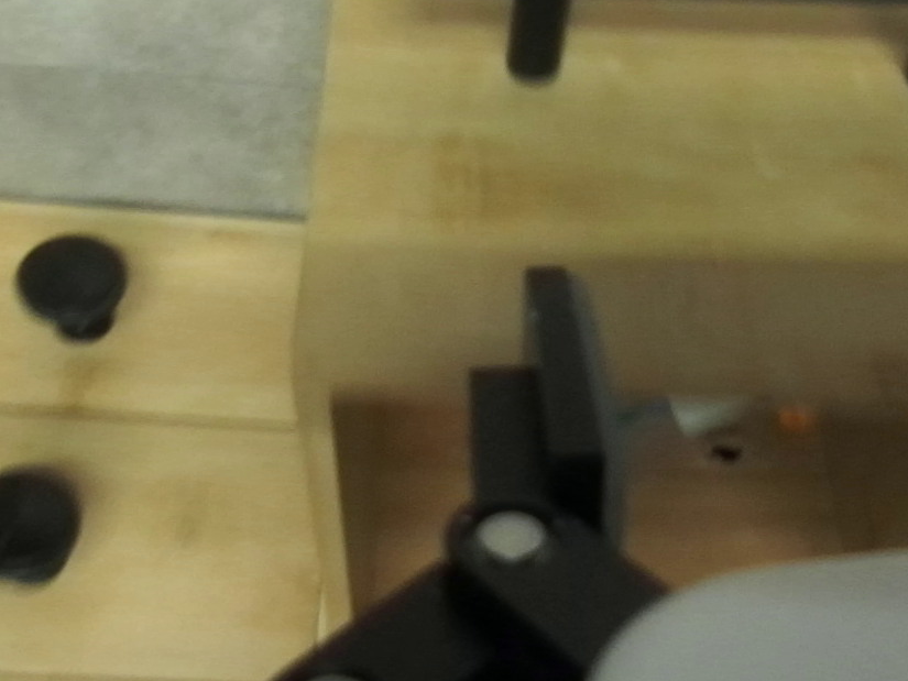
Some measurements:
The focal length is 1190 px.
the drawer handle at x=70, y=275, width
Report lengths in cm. 3 centimeters
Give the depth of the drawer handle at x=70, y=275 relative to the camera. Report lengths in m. 0.35 meters
